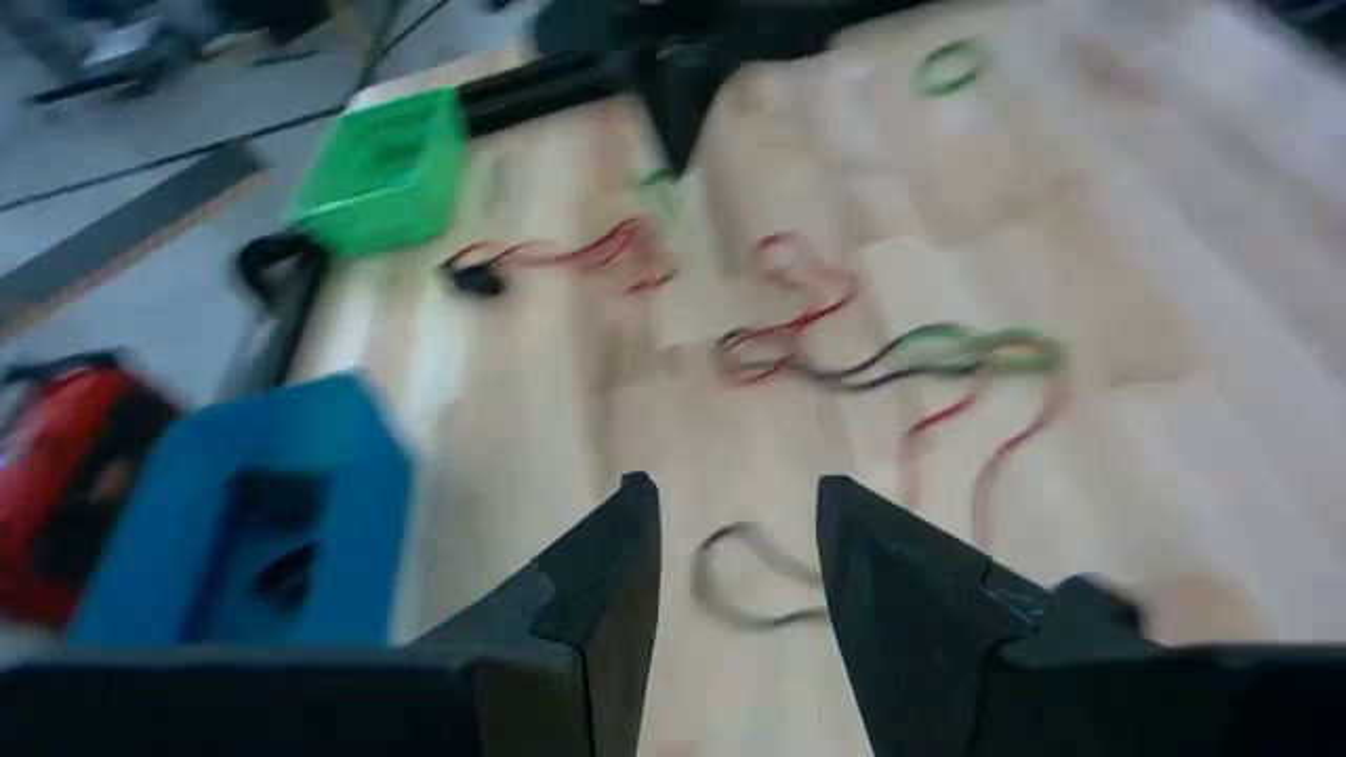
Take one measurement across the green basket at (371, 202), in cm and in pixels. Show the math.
True size ≈ 14.1 cm
Edges: (293, 201), (464, 156)
Apparent size = √((464 − 293)² + (201 − 156)²) = 177 px
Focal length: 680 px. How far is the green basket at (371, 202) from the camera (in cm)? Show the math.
Depth = focal length × true size / apparent size = 680 × 14.1 / 177 = 54.2 cm
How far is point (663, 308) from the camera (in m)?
0.439
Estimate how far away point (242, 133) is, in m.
2.966
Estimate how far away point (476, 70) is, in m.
0.707
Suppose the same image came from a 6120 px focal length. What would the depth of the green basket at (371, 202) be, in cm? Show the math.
Depth = focal length × true size / apparent size = 6120 × 14.1 / 177 = 487.5 cm
